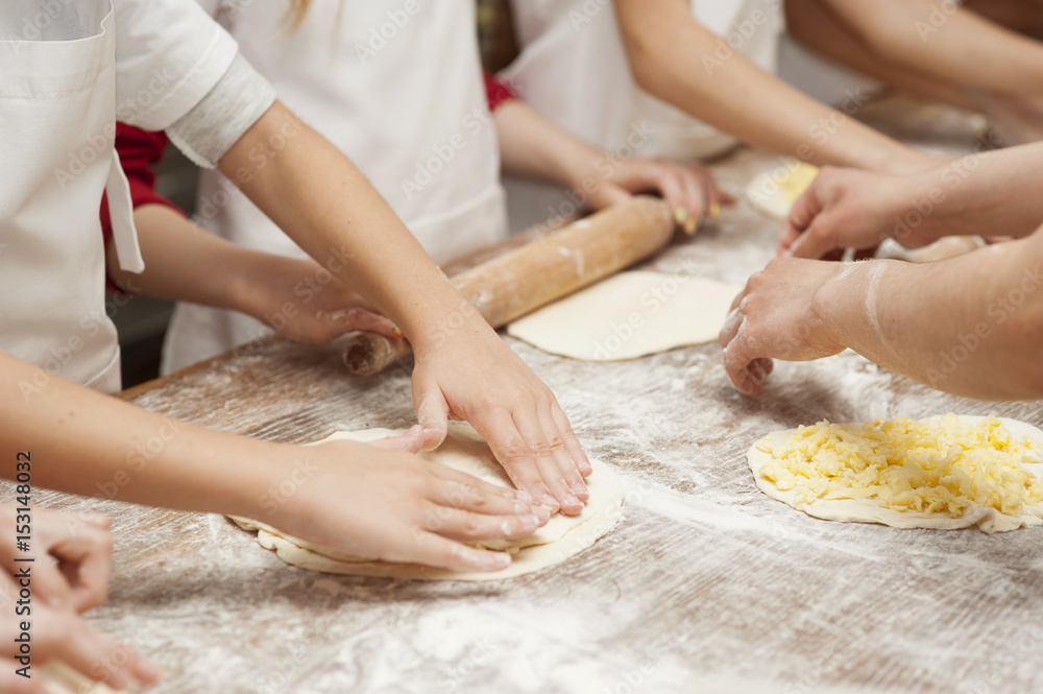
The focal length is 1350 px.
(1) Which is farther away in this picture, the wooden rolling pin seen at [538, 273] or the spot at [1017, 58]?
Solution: The spot at [1017, 58] is further away.
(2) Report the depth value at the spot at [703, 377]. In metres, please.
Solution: 0.924 metres from the camera.
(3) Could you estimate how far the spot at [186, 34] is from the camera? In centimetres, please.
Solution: Roughly 83.7 centimetres.
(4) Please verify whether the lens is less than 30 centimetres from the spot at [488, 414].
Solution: Nope
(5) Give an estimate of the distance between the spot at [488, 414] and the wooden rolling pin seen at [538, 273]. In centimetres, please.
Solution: Around 23.7 centimetres, point to point.
